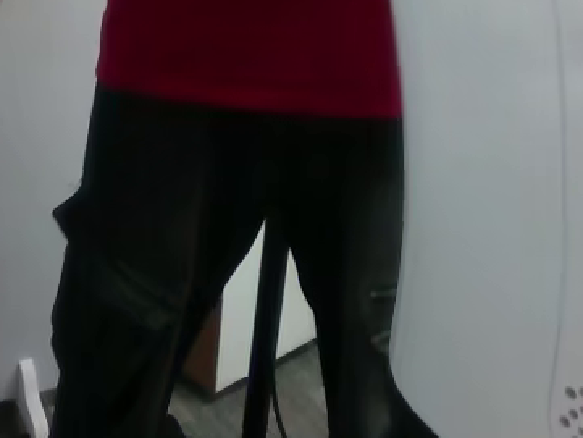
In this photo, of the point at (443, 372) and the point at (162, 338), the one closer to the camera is the point at (443, 372).
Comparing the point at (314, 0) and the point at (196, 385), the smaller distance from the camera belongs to the point at (314, 0).
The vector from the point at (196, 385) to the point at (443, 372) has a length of 63.0 inches.
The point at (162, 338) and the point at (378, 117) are 13.2 inches apart.
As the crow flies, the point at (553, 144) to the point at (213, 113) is 26.6 inches.
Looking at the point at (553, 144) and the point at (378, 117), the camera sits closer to the point at (553, 144).
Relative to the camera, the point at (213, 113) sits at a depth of 37.3 inches.
